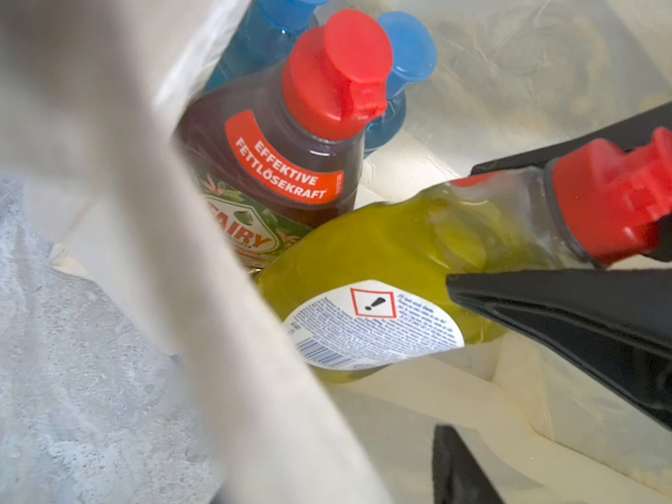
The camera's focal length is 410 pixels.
left or right the yellow-green dish soap bottle @ (389, 247): right
the dark red-capped bottle @ (288, 164) lateral side: left
end effector to the dark red-capped bottle @ (288, 164) axial: 3 in
end effector to the yellow-green dish soap bottle @ (389, 247) axial: 2 in
